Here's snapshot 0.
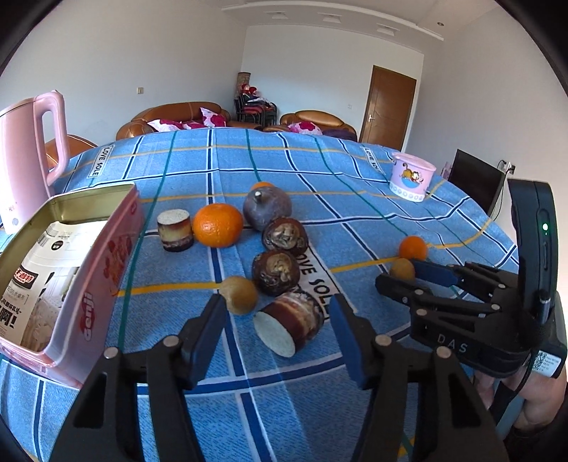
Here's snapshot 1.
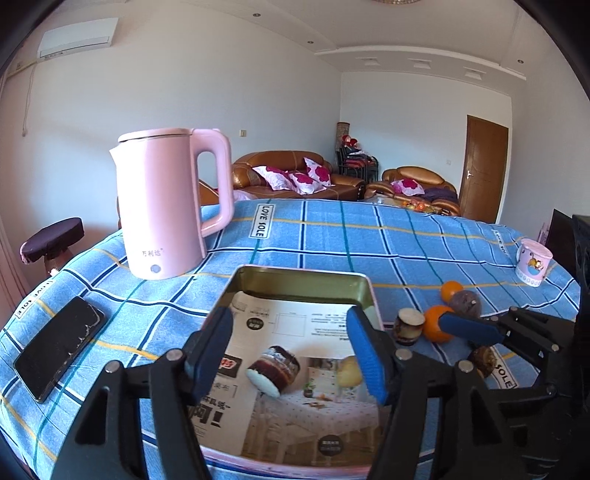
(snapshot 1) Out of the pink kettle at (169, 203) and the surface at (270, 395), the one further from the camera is the pink kettle at (169, 203).
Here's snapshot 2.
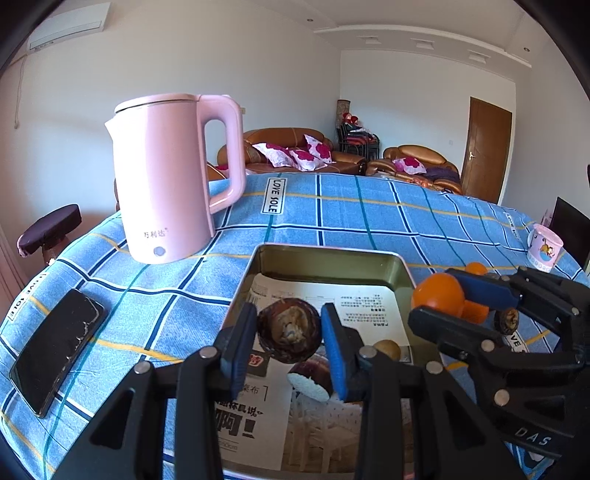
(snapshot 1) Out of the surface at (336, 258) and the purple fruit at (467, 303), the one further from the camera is the surface at (336, 258).
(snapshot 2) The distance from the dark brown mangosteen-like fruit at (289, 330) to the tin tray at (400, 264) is 5.9 inches.
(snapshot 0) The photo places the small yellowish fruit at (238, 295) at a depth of 5.4 inches.
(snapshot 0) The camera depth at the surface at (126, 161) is 12.3 inches.
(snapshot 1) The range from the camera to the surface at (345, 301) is 10.2 inches.
